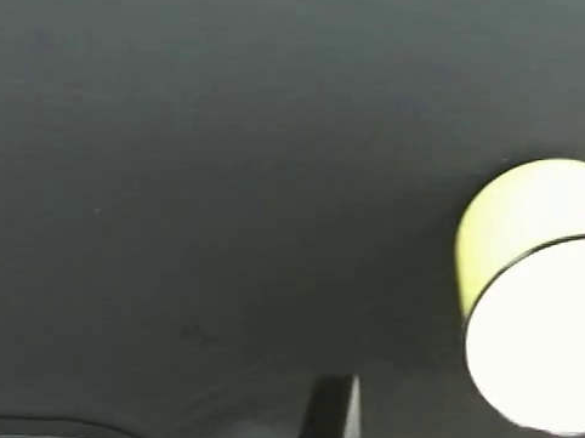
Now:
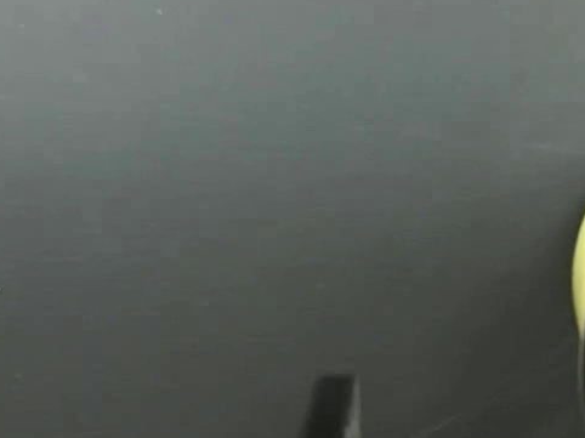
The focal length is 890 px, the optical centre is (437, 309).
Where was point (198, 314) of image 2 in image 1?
[231, 234]
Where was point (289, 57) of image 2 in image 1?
[305, 96]
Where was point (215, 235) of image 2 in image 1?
[247, 191]
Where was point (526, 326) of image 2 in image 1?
[429, 257]
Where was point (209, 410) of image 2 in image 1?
[232, 288]
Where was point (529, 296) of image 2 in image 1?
[433, 242]
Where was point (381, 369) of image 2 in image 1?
[341, 273]
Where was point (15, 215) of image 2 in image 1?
[116, 167]
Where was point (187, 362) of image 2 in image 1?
[221, 260]
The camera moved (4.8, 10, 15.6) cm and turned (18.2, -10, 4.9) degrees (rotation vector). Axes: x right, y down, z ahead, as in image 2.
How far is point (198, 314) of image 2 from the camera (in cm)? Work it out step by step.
Same point in image 1: (231, 234)
Lens distortion: small
Corrected for the turn = (231, 234) rotated by (-18.2, 10, -4.9) degrees = (394, 531)
Shift in y = 531 - 314 = 217 px
Pixels from centre = 531 - 309 = 222 px
Depth = (focal length * move down - pixels from centre * move ahead) / shift = (890 * 10 - 222 * 15.6) / 217 = (8900 - 3463.2) / 217 = 5436.8 / 217 = 25.1 cm
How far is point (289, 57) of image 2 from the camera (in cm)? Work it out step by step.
Same point in image 1: (305, 96)
Lens distortion: small
Corrected for the turn = (305, 96) rotated by (-18.2, 10, -4.9) degrees = (458, 389)
Shift in y = 389 - 57 = 332 px
Pixels from centre = 389 - 309 = 80 px
Depth = (focal length * move down - pixels from centre * move ahead) / shift = (890 * 10 - 80 * 15.6) / 332 = (8900 - 1248) / 332 = 7652 / 332 = 23.0 cm
